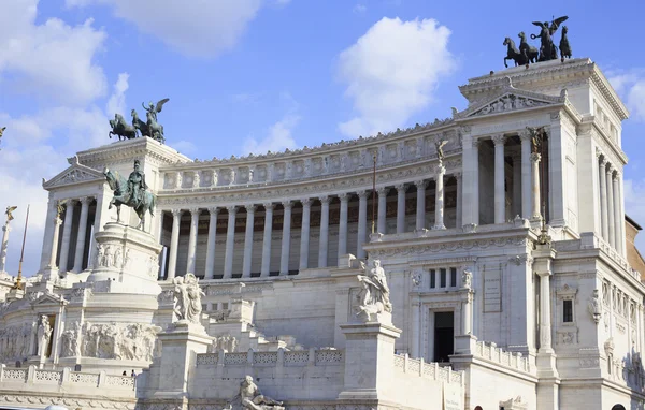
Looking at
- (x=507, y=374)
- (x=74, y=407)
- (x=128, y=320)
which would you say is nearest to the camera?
(x=74, y=407)

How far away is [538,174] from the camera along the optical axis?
66.4 metres

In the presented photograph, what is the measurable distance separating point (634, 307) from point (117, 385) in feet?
129

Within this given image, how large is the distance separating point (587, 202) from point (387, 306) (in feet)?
134

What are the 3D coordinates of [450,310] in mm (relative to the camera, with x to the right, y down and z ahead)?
(7980, 6578, 56000)

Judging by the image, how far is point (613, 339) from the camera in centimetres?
5700

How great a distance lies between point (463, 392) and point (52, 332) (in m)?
30.1

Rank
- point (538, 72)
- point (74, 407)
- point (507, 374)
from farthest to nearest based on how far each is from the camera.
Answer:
1. point (538, 72)
2. point (507, 374)
3. point (74, 407)

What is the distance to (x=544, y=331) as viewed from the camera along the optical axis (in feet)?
181

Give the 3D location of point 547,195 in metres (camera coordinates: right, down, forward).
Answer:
(17.77, -0.72, 71.12)

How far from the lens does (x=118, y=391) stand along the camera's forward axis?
137 ft

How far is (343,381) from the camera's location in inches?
1425

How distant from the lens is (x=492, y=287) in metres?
55.8

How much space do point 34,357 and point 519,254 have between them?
32189 millimetres

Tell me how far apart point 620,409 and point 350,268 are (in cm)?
1955

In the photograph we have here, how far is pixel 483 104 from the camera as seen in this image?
2822 inches

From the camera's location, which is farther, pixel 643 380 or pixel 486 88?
pixel 486 88

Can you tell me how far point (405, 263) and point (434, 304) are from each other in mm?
3666

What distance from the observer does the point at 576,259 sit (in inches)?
2213

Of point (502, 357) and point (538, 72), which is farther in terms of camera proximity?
point (538, 72)

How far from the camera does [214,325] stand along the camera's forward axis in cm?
5819

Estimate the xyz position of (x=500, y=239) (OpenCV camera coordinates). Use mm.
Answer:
(11108, 2181, 56281)

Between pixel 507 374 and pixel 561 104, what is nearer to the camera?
pixel 507 374
